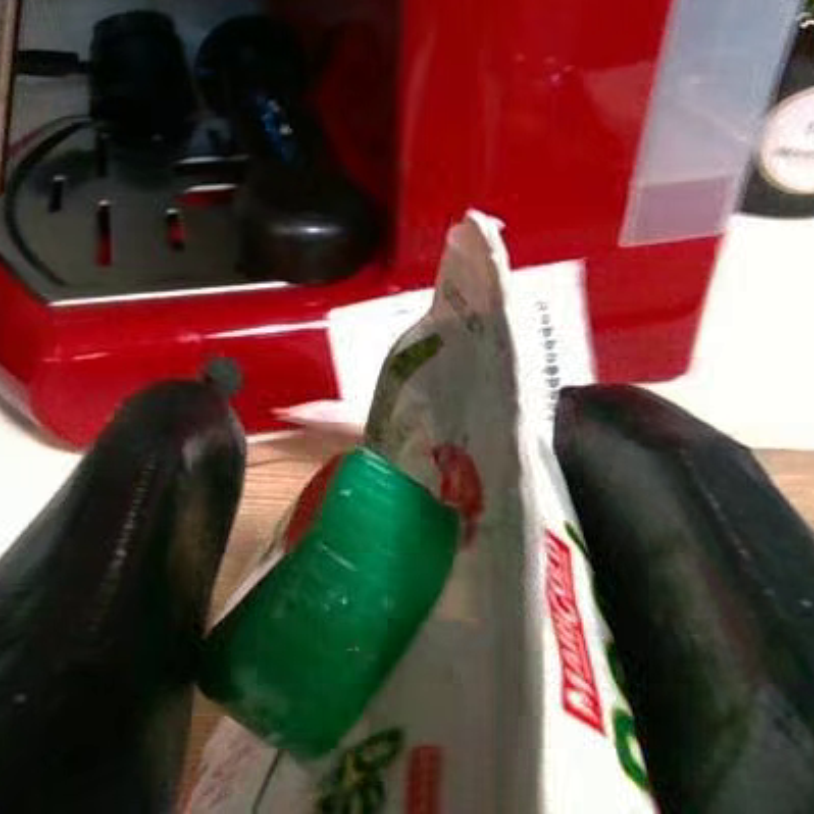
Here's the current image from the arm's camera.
The maximum extent of the green screw cap is roughly three centimetres.
Measured from the camera, the green screw cap is eight centimetres away.
